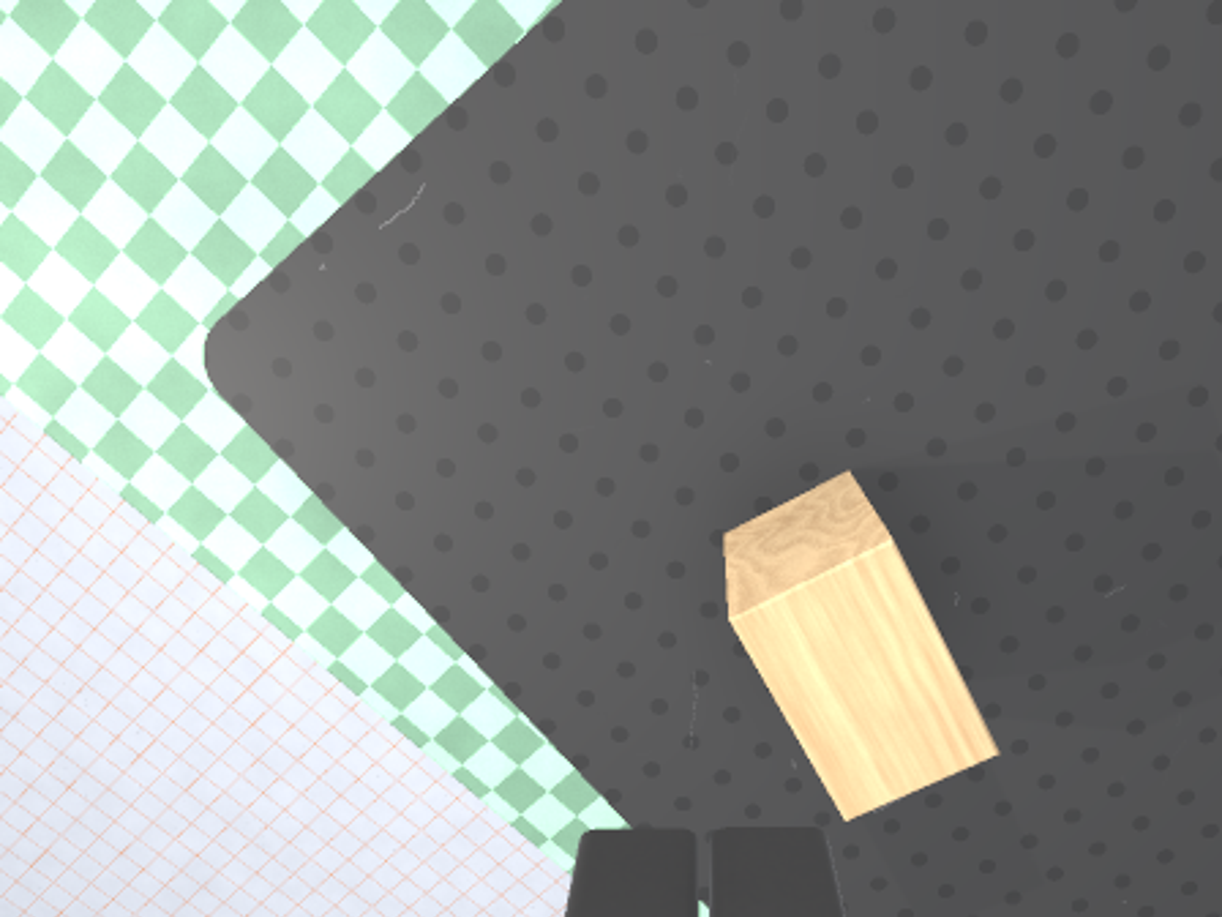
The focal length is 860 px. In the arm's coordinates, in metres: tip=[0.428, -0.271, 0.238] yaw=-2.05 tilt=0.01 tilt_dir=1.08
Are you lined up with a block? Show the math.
Block: pixel (849, 648)
Spot straight below the gripper: (705, 433)
Gap right in the picture ≈ 0.039 m
Gap up in the picture ≈ -0.045 m
Picture right, in the arm's axes = (cos(yaw), sin(yaw)) = (cos(-2.05), sin(-2.05)) = (-0.461, -0.887)
Picture up, in the arm's axes = (-sin(yaw), cos(yaw)) = (0.887, -0.461)
Move = gap right · picture right + gap up · picture up = 0.039 · (-0.461, -0.887) + (-0.045) · (0.887, -0.461) = (-0.058, -0.014) m
Goal = tip + move = (0.428, -0.271) + (-0.058, -0.014) = (0.370, -0.285) m
Length of the move = √((-0.058)² + (-0.014)²) = 0.060 m
Lined up (within 0.02 m)? 0.060 ≥ 0.02, so no
